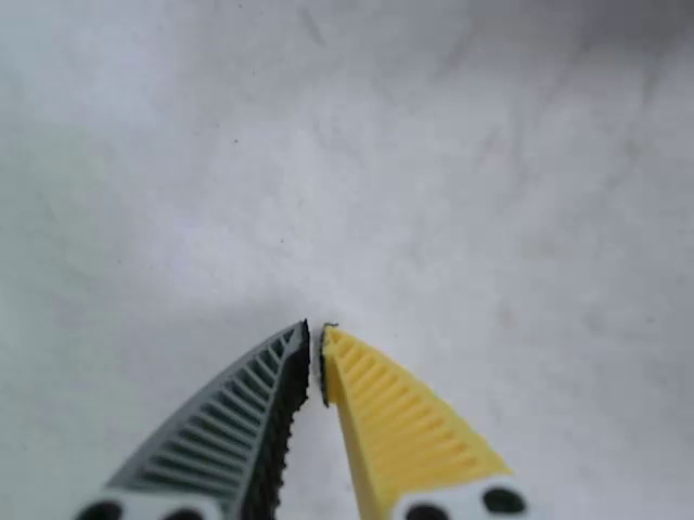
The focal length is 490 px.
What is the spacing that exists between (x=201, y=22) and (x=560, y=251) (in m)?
0.118

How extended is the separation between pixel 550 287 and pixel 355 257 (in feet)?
0.173

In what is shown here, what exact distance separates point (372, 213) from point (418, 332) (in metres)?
0.035

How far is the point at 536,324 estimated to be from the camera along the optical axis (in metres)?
0.132

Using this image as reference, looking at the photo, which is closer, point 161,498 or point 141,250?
point 161,498

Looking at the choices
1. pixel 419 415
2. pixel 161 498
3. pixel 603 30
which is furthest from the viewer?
pixel 603 30

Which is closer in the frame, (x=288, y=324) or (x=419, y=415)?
(x=419, y=415)

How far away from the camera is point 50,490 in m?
0.146

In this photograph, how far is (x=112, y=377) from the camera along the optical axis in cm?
14.4

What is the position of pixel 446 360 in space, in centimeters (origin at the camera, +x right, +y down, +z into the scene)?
(2.7, 2.7, 13.4)

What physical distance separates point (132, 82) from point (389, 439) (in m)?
0.121

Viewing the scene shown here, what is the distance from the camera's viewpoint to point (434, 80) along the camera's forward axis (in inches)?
5.24

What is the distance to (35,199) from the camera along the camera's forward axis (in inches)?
5.72

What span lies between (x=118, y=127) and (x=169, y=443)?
97 millimetres

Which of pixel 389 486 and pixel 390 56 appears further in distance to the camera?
pixel 390 56

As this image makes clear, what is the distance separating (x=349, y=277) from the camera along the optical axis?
0.447ft

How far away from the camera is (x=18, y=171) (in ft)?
0.478

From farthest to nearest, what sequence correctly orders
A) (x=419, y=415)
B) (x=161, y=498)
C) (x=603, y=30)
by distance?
(x=603, y=30), (x=419, y=415), (x=161, y=498)

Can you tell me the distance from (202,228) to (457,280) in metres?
0.073

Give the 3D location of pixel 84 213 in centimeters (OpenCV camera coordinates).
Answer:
(-7.7, -1.4, 14.4)

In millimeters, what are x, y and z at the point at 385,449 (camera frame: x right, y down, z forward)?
(7, 34, 89)

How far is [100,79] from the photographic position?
14.3 centimetres

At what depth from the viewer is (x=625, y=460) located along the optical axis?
13.0 cm
